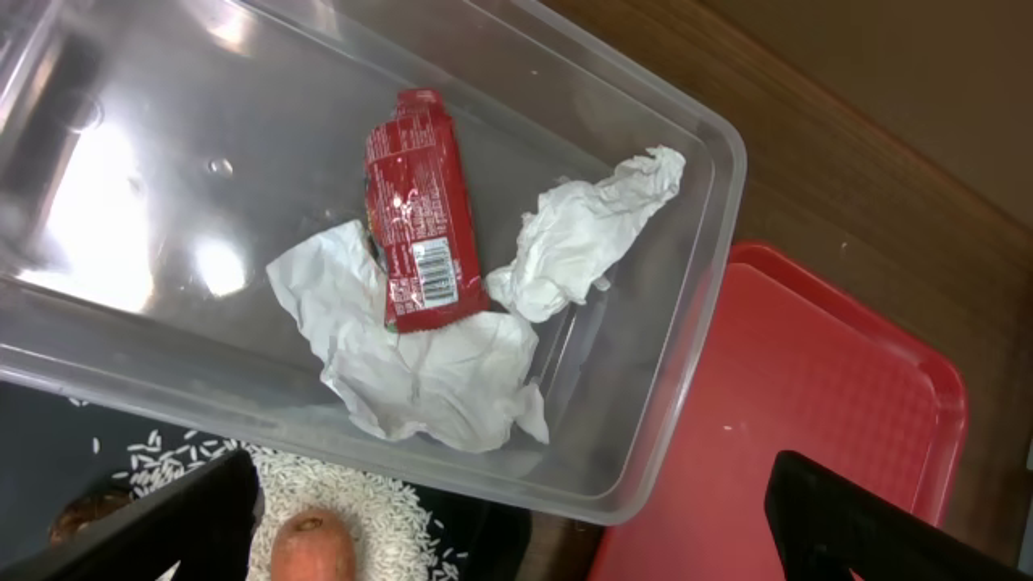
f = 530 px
longest dimension the red wrapper
Give it in centimeters.
Answer: 11.2
Would a 2.8 cm slot accommodate the red wrapper widthwise? True or false?
Answer: false
How long would a straight line from the red wrapper near x=417, y=200 to the white napkin near x=431, y=381 be? Give it in centimeters.
Answer: 8.9
